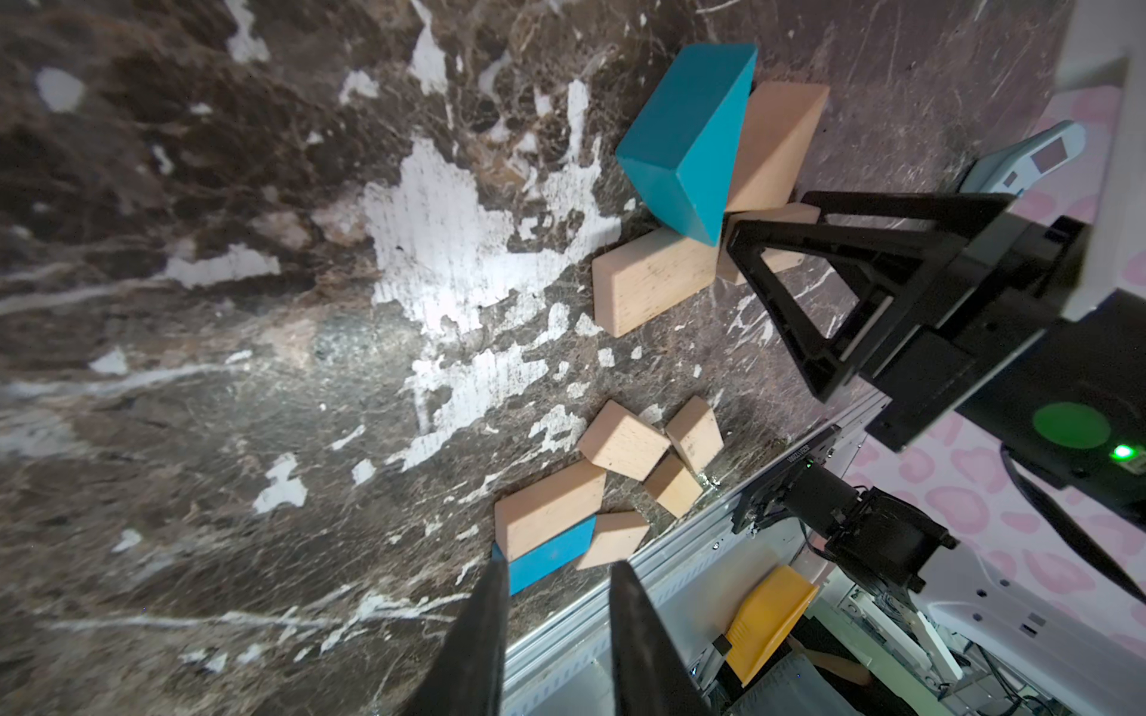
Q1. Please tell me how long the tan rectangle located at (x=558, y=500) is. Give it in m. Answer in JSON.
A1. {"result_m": 0.062}

